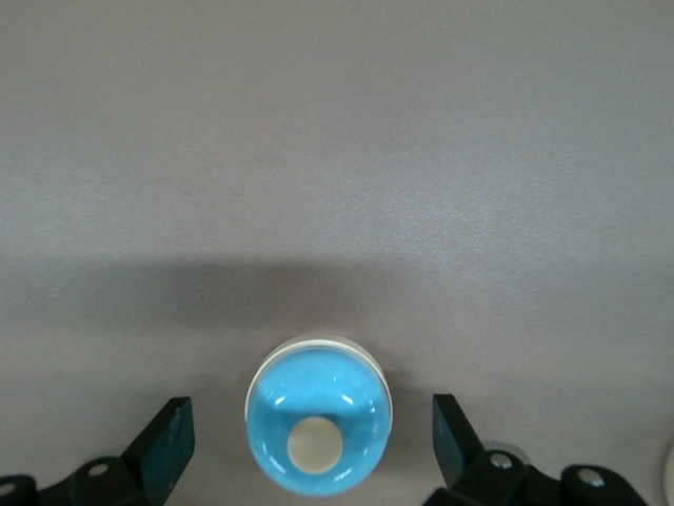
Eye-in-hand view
Q1. Guess how far the spot at 518,193 is from the lens. (Unit: cm) Just the number.
A1. 18

Q2. Estimate the real-world distance between the spot at 99,28 and the spot at 261,176. (Unit: cm) Just the number.
A2. 10

Q3. What's the camera depth reading for the spot at 649,448 in cm? Just the number.
A3. 18

Q4. Depth to the spot at 483,288, please. (Unit: cm) Just the number.
A4. 18

Q5. What's the z-distance of the spot at 99,28 from the camera in cm? Just the number.
A5. 19

Q6. From the camera's point of view, is the spot at 343,251 more than 15 centimeters away? Answer yes or no.
A6. Yes

Q7. Depth to the spot at 278,164, please. (Unit: cm) Just the number.
A7. 19

